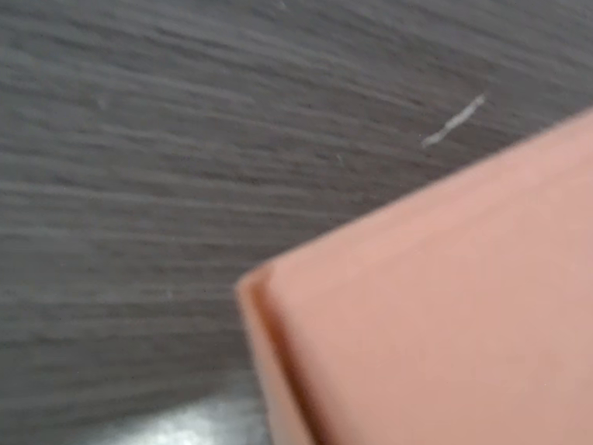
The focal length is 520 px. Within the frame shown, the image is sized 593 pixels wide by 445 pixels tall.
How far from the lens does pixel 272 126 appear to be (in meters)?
0.110

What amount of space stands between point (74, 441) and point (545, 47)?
14.6 centimetres

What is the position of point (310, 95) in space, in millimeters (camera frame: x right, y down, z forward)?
(4, -25, 112)

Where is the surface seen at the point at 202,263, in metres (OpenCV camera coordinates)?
(-0.019, 0.008, 0.109)

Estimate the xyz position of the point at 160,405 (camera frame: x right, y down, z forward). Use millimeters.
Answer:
(-27, 35, 111)

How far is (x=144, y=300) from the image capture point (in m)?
0.105

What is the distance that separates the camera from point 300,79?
0.363ft

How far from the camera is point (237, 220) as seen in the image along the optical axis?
111 mm

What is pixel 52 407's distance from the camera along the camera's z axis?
10.1 centimetres

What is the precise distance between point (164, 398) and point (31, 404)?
24mm

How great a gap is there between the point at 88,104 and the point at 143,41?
14 mm

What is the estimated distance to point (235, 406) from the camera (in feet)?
0.390

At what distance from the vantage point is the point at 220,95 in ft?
0.341

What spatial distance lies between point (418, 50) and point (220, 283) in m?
0.068

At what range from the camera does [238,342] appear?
11.6 centimetres

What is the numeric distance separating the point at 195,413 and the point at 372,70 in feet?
0.266

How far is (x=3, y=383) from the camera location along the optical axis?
0.318 ft
